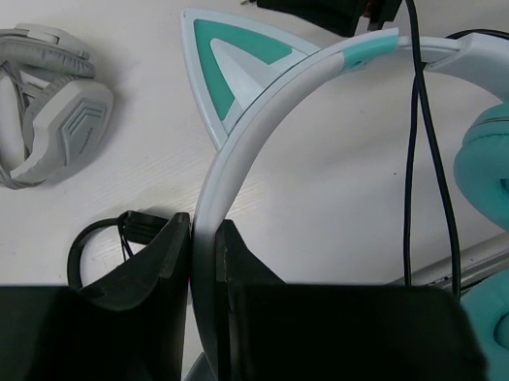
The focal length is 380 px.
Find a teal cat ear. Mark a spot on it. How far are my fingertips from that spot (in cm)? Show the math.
Where the fingertips would meet: pixel (203, 223), depth ≈ 14.9 cm
Teal cat ear: pixel (237, 55), depth ≈ 13.9 cm
Forward = object depth - fingertip depth = 13.9 - 14.9 = -1.0 cm
Right of the fingertips ≈ 1.3 cm
Down from the fingertips ≈ -6.2 cm
Total distance = sqrt(forward^2 + right^2 + down^2) = sqrt((-1.0)^2 + 1.3^2 + (-6.2)^2) = 6.4 cm
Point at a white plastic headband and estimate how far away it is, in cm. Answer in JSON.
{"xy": [493, 63], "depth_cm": 14.6}
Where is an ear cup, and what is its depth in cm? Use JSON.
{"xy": [492, 165], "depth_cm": 15.8}
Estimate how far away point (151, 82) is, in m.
0.50
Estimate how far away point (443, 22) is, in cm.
45.1
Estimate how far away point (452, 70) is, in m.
0.15
